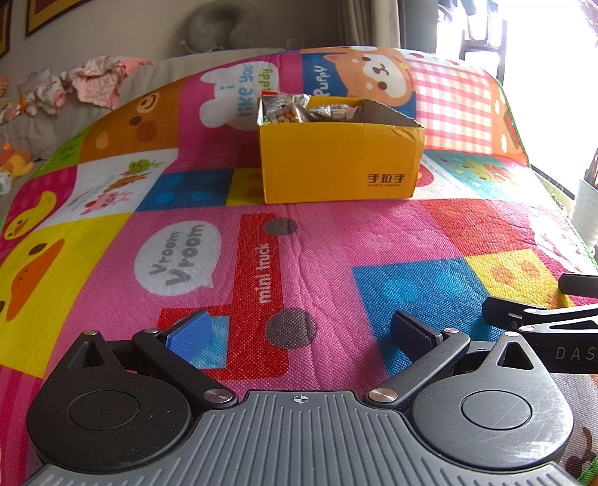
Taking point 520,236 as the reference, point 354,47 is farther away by 0.213 meters.
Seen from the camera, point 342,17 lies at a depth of 0.698 meters.
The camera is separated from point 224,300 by 0.172 meters.
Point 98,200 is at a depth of 0.283 meters.
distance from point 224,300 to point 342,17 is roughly 0.980 meters
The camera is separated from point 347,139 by 0.231 meters.
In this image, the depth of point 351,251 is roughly 0.211 meters.
